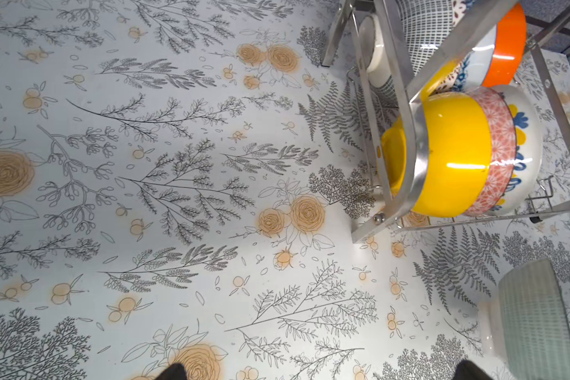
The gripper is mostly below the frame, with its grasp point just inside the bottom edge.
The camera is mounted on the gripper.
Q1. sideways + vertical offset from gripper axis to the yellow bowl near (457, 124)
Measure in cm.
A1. right: 11.3 and up: 5.3

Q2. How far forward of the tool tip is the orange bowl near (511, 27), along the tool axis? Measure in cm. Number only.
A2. 25.8

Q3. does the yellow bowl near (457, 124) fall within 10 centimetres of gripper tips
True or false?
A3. false

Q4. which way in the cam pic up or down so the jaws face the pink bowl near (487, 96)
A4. up

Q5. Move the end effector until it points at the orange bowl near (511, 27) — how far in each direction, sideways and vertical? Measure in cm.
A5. right: 19.2 and up: 12.5

